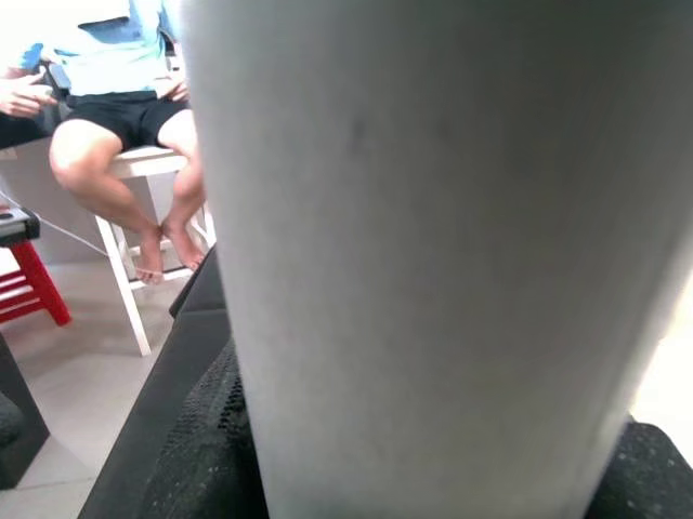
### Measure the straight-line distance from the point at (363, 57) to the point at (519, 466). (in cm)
Roughly 5.6 centimeters.

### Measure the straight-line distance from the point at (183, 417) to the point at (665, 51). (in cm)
Roughly 7.2 centimeters.

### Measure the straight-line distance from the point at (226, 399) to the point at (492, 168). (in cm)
Roughly 5.0 centimeters.

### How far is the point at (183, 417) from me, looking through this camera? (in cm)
Roughly 6.3 centimeters.

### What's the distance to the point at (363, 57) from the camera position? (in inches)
About 1.7 inches from the camera.

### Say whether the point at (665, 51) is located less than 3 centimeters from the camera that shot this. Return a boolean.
False

